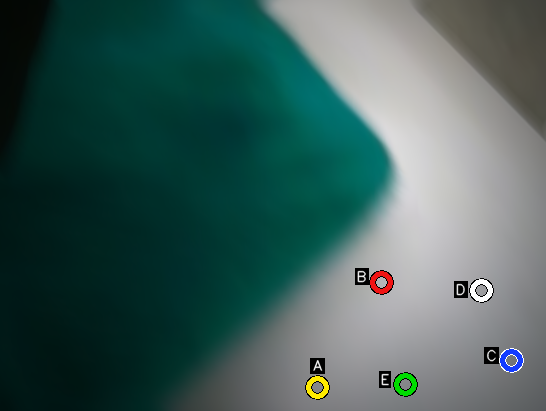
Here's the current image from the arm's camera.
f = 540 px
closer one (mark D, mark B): Mark B.
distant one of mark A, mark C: Mark C.
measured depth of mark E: 21.9 centimeters.
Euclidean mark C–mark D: 4.0 centimeters.
